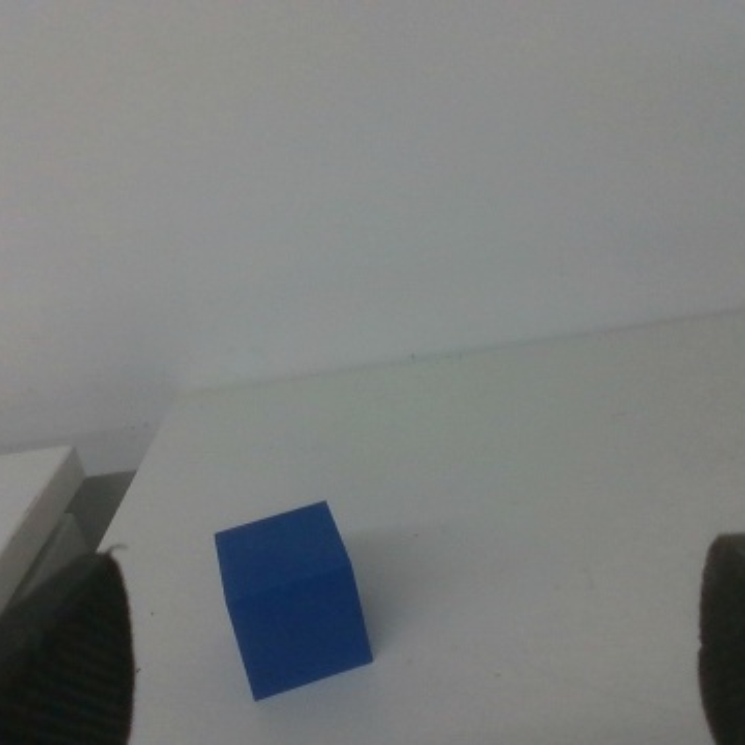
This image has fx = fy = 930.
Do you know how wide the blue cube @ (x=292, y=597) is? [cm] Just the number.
4.9

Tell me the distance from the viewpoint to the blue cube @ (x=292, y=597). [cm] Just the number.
35.9

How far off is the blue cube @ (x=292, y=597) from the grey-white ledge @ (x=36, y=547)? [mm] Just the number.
260

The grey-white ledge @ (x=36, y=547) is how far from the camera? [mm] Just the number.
553

